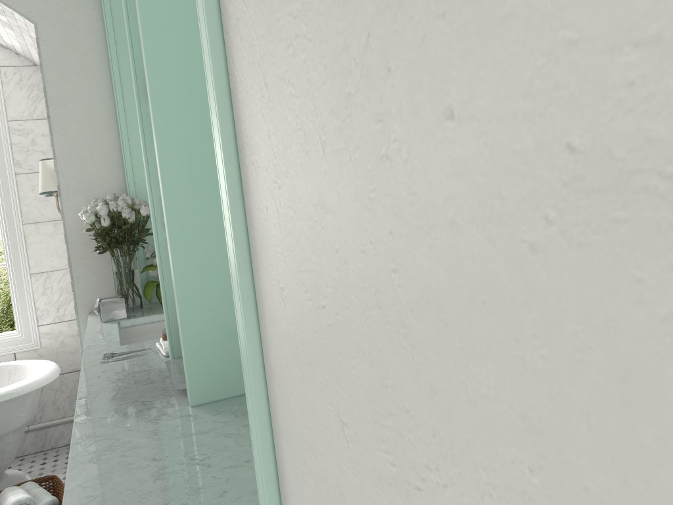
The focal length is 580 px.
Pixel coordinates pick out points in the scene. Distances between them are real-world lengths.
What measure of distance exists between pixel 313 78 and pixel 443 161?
20 cm

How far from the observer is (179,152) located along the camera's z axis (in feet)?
4.97

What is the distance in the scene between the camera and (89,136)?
10.7 feet

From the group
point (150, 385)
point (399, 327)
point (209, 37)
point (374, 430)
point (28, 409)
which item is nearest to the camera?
point (399, 327)

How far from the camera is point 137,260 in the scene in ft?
10.9

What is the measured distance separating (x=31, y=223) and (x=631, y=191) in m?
4.66

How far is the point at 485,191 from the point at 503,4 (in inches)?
3.3

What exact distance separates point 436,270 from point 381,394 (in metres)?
0.14

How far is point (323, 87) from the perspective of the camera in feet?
1.49

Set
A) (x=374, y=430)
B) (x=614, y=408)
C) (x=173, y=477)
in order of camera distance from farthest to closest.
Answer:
(x=173, y=477)
(x=374, y=430)
(x=614, y=408)

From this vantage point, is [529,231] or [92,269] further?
[92,269]

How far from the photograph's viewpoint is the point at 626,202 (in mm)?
206

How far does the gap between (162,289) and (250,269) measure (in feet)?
4.19

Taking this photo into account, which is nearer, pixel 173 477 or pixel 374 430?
pixel 374 430

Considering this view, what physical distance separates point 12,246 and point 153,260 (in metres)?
1.53

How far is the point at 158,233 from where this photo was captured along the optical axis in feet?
6.32

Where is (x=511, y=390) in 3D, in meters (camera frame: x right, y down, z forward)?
(0.08, 0.08, 0.28)

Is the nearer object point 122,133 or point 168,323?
point 168,323

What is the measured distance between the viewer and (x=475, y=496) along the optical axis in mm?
324

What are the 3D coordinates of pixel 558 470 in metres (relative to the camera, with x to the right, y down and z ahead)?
(0.10, 0.11, 0.26)

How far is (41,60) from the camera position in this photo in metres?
3.17

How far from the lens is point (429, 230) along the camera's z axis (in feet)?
1.09

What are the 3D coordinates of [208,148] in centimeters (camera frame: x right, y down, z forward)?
(-34, -21, 154)
